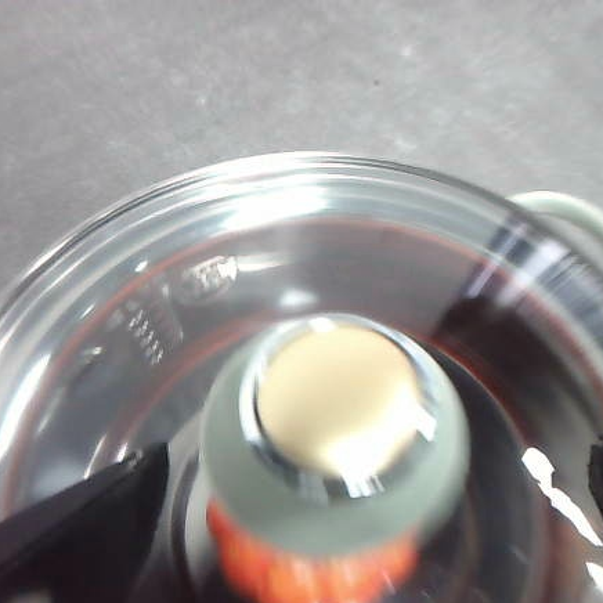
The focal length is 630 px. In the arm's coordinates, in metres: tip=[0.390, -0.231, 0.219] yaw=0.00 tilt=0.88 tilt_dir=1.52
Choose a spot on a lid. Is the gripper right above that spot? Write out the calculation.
Lid: at (183, 298)
Spot straight below the gripper: (376, 490)
Gap right in the image: about -0.074 m
Gap up in the image: about 0.095 m
Image right, in the arm's axes = (cos(yaw), sin(yaw)) = (cos(0.00), sin(0.00)) = (1.000, 0.000)
Image up, in the arm's axes = (-sin(yaw), cos(yaw)) = (0.000, 1.000)
Move = gap right * image right + gap up * image up = -0.074 * (1.000, 0.000) + 0.095 * (0.000, 1.000) = (-0.074, 0.095) m
New position = tip + move = (0.390, -0.231) + (-0.074, 0.095) = (0.316, -0.136) m
Distance to move = sqrt((-0.074)^2 + 0.095^2) = 0.120 m
Lined up (within 0.02 m)? 0.120 >= 0.02, so no
